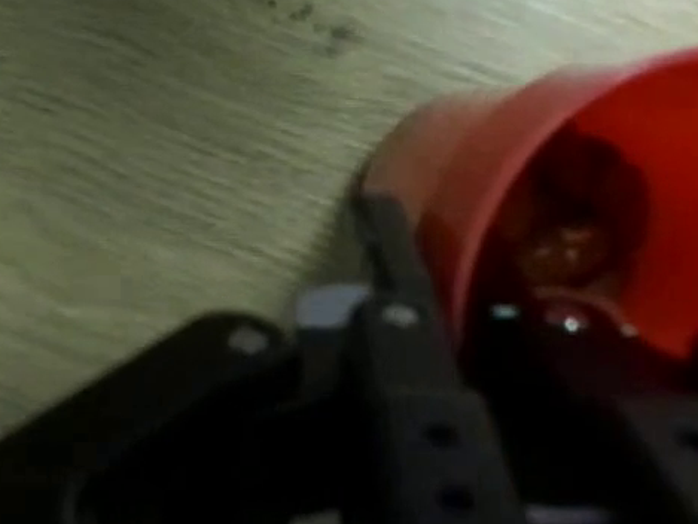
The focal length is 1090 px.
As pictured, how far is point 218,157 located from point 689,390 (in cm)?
16.2

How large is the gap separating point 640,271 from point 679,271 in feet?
0.04

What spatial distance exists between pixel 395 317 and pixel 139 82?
5.86 inches

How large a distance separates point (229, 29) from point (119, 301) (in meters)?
0.07

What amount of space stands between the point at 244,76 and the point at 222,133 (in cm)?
1.5

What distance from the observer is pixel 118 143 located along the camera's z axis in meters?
0.26

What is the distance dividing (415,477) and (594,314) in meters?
0.05

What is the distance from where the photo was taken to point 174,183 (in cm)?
26.4

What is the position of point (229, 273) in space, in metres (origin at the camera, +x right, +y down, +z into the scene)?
(-0.030, 0.003, 0.268)

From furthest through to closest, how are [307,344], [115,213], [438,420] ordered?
[115,213] > [307,344] > [438,420]

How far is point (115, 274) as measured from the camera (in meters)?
0.27

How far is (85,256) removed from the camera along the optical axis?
0.27 meters

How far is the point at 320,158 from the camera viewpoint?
26.3 cm

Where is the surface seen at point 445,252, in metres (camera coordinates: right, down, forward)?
(0.013, -0.002, 0.156)

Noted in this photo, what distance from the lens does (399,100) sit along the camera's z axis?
0.858ft

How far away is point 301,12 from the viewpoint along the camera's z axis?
25.7 centimetres

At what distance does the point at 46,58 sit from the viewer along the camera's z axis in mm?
257

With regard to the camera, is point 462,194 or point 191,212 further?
point 191,212

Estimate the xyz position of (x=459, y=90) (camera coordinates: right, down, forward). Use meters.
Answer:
(0.025, -0.041, 0.262)

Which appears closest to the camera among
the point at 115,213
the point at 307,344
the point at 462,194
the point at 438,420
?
the point at 438,420

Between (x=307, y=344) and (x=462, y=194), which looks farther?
(x=462, y=194)

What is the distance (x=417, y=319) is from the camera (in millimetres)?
130

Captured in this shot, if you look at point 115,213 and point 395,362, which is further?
point 115,213
